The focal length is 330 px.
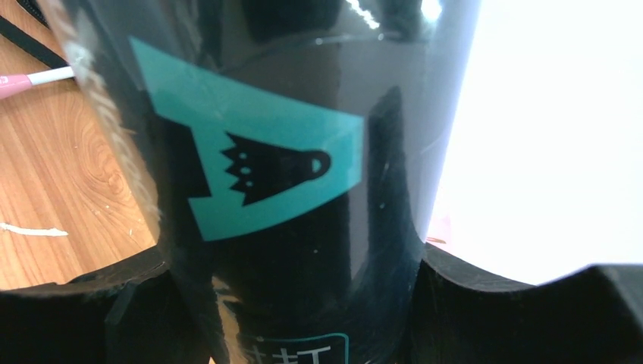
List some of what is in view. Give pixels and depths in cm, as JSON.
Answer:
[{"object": "teal shuttlecock label", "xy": [258, 166], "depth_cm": 4.9}]

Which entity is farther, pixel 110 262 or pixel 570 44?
pixel 570 44

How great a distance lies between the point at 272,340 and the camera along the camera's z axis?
0.067m

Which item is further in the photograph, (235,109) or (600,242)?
(600,242)

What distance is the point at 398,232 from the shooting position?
0.209 ft

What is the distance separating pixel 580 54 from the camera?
0.489 m

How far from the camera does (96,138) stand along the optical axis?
242 millimetres

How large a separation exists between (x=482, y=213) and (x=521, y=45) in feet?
1.026

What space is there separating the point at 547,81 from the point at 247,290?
2.053 feet

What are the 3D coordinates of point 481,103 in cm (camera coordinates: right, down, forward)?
(29.5, -13.9, 58.6)

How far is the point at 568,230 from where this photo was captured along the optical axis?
0.576m

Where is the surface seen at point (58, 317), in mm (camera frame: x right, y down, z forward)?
(-25, 13, 31)

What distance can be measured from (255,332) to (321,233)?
3.0cm

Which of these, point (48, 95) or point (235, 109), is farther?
point (48, 95)

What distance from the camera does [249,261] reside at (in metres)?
0.058

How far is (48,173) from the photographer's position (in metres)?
0.217

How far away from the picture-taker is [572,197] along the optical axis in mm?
556

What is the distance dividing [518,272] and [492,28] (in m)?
0.467
